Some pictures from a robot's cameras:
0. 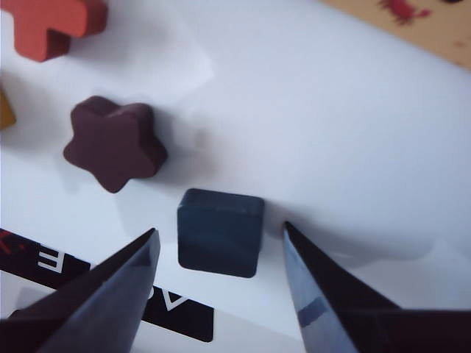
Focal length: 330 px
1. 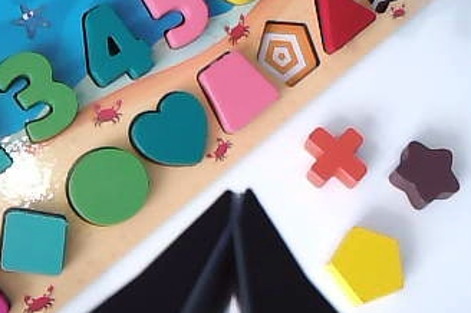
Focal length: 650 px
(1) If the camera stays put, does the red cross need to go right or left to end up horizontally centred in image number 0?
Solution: right
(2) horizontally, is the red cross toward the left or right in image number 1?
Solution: right
